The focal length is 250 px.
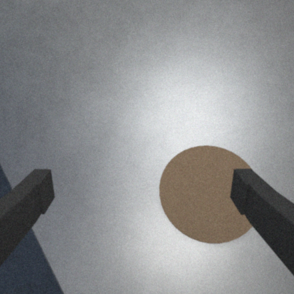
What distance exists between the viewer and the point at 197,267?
0.779ft

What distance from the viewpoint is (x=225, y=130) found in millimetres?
296

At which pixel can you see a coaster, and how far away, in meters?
[203, 194], 0.262 meters

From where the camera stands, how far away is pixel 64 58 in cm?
37.1

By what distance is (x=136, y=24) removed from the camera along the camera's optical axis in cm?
38.8

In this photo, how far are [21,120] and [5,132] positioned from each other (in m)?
0.025

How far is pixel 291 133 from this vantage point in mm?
287

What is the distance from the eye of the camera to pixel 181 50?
355 mm

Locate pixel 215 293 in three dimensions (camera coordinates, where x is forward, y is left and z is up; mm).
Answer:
(228, -61, -133)

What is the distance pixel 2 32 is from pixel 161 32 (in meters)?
0.276

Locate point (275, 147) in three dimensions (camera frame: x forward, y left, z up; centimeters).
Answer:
(28.2, -14.3, 0.0)

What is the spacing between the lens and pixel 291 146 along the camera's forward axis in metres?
0.280

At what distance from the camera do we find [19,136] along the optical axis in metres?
0.318

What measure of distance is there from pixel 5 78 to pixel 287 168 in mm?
399

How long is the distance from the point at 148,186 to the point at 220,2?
314 millimetres
